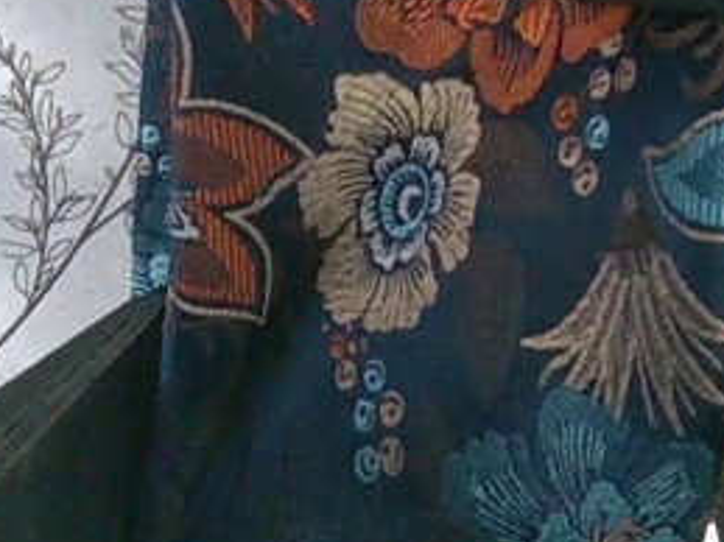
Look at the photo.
Tell me the distance between pixel [336, 163] and pixel [272, 384]. I need it in meters. -> Approximately 0.021 metres
Quick one: depth of pixel [465, 375]? I need it in meters. -> Approximately 0.106 metres
Tell me which of pixel [43, 222] and pixel [272, 384] sits nearer to the lens. -> Pixel [272, 384]
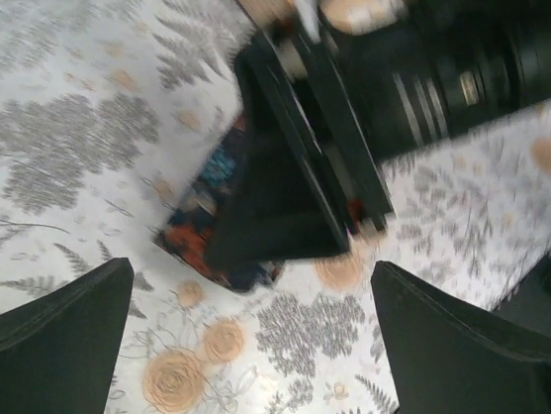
Tell me the distance between pixel [453, 257] and pixel [259, 207]. I need it in meters. -> Approximately 0.229 metres
Quick one: depth of pixel [463, 370]? I need it in meters. -> Approximately 0.086 metres
Tell me which of pixel [546, 198] and pixel [259, 207] sits nearer to the lens. -> Pixel [259, 207]
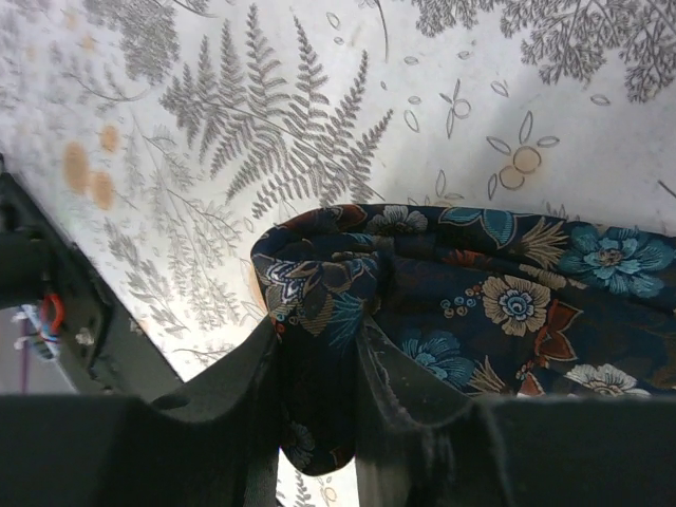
Tell me the distance between pixel [147, 116] and pixel [521, 334]. I need it in meters. -> Approximately 0.251 metres
Quick one: depth of pixel [562, 206]? I need it in meters. -> Approximately 0.162 metres
Tell me which of pixel [587, 80] and pixel [236, 176] sits nearer to the lens. -> Pixel [587, 80]
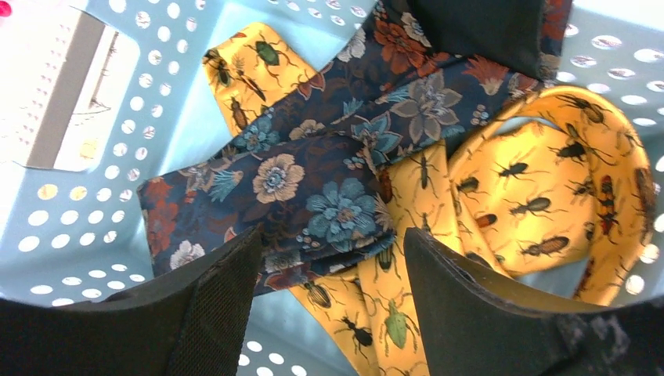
Tell me the distance between pixel [52, 302] and pixel [211, 203]. I need it in meters. -> Approximately 0.092 metres
Quick one: depth of pixel [52, 302]? I need it in meters. -> Approximately 0.166 metres
Tell me which of pixel [211, 203] and pixel [585, 44] sits nearer to the lens. -> Pixel [585, 44]
